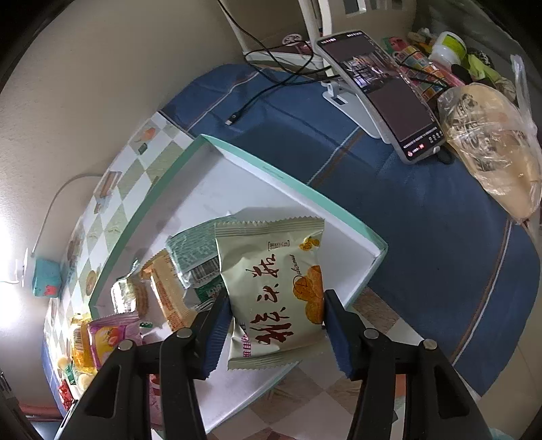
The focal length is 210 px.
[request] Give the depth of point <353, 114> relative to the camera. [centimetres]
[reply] I'd estimate 19.9 centimetres.
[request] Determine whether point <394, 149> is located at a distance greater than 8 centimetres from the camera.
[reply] Yes
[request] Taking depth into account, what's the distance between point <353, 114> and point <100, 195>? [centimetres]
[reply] About 46.2 centimetres apart.
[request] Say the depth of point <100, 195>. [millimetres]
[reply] 306 millimetres or so.
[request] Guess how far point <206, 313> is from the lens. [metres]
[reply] Roughly 0.091 metres from the viewpoint.
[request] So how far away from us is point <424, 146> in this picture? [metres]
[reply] Roughly 0.153 metres from the viewpoint.
